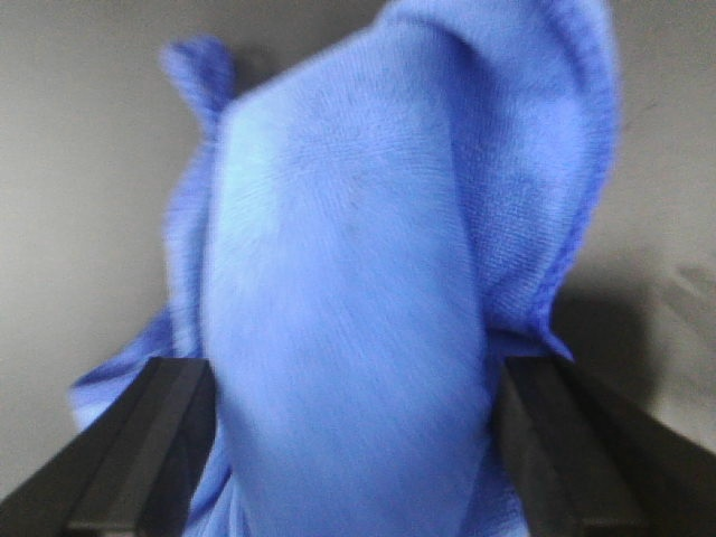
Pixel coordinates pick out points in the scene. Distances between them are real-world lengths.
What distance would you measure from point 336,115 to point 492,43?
0.105ft

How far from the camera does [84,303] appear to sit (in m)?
0.157

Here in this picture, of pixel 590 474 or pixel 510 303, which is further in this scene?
pixel 510 303

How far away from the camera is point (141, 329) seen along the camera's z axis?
0.155m

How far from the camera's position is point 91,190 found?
0.153 m

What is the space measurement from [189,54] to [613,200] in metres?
0.107

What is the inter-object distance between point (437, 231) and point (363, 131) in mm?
23

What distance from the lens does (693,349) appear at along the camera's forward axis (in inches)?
5.24

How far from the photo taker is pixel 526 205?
0.375 ft

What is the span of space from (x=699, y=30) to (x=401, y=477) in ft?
0.368

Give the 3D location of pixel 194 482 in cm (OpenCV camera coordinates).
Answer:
(-2.9, 4.1, 9.8)

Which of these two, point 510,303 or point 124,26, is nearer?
point 510,303

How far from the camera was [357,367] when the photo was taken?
3.97 inches

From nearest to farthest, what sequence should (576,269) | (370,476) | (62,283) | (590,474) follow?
(590,474), (370,476), (576,269), (62,283)

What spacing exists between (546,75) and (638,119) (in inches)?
1.36

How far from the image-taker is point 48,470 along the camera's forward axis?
8.0 cm

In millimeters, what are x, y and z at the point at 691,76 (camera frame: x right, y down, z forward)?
(72, -38, 122)

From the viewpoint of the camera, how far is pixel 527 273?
116mm

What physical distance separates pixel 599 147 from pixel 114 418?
10.0cm

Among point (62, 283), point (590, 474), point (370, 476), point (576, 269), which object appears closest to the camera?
point (590, 474)

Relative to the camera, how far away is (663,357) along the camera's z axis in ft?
0.435

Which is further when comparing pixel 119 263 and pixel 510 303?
pixel 119 263

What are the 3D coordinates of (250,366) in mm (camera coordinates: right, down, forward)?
(-21, 22, 107)
